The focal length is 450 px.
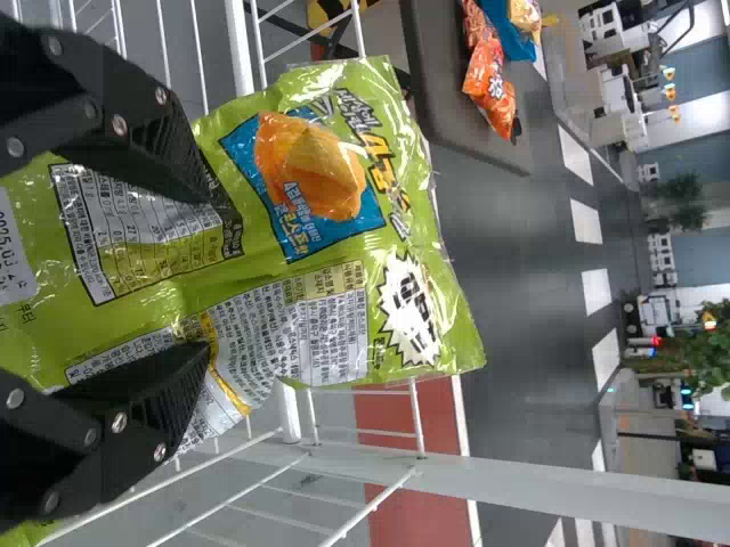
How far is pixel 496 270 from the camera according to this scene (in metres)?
3.26

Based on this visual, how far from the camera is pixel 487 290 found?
3097 mm

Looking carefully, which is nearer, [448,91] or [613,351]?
[448,91]

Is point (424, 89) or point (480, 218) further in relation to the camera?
point (480, 218)

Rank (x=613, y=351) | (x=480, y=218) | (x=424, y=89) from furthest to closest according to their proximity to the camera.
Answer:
(x=613, y=351), (x=480, y=218), (x=424, y=89)

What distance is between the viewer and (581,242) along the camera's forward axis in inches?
217.78

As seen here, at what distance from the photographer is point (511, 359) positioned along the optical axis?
10.718 feet

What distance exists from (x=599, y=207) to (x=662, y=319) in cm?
218.3

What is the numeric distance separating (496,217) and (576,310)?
2.18 metres

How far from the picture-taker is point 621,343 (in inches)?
265.35

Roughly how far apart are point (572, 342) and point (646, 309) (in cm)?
364.7

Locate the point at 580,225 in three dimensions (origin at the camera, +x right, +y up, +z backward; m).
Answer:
(2.656, 0.582, -5.668)

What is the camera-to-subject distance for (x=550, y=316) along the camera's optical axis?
414.8 centimetres

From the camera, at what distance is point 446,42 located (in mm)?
1066

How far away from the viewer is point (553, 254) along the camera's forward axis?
454.1cm

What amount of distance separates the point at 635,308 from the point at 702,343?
3.359 feet

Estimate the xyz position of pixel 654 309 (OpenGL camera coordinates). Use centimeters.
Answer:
(463.4, -63.1, -727.8)
